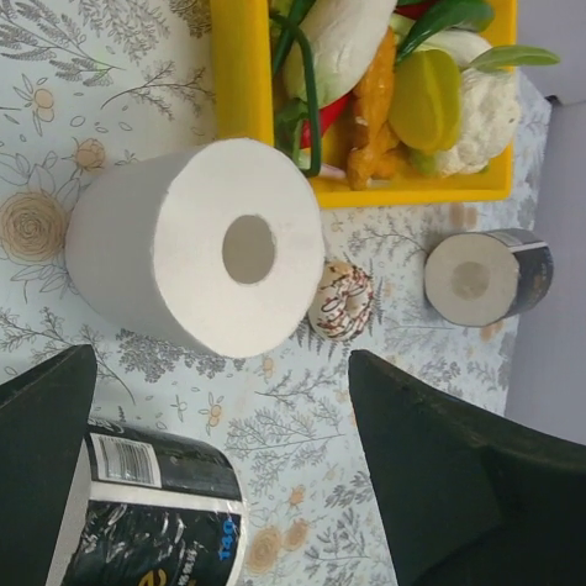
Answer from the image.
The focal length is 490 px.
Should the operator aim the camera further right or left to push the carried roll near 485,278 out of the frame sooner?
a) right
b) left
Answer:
b
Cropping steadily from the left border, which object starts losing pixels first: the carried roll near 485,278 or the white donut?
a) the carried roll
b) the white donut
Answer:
b
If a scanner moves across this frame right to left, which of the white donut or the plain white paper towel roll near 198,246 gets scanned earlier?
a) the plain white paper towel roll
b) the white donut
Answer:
b
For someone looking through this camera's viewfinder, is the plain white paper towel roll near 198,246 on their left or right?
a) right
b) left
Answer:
b
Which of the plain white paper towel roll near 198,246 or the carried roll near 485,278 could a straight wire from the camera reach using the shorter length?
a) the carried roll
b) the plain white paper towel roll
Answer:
b
